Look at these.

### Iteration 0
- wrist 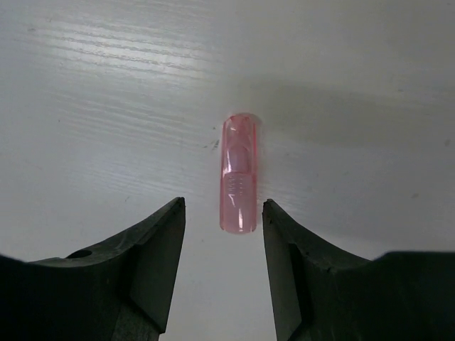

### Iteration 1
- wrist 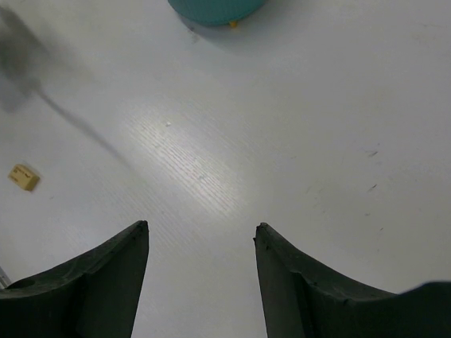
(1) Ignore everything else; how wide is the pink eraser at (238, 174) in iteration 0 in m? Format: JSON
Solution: {"result_m": 0.025}
